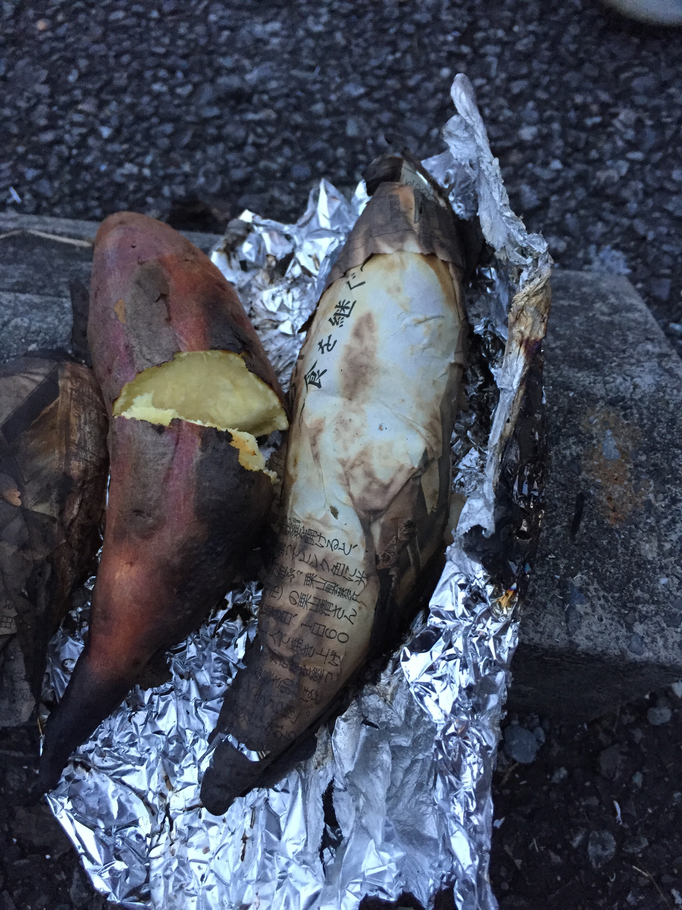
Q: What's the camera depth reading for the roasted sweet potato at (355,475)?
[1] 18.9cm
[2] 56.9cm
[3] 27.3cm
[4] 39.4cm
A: 3
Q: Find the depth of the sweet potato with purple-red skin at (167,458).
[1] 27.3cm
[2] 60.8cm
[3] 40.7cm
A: 1
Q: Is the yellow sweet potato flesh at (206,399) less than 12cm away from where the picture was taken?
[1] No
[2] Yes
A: 1
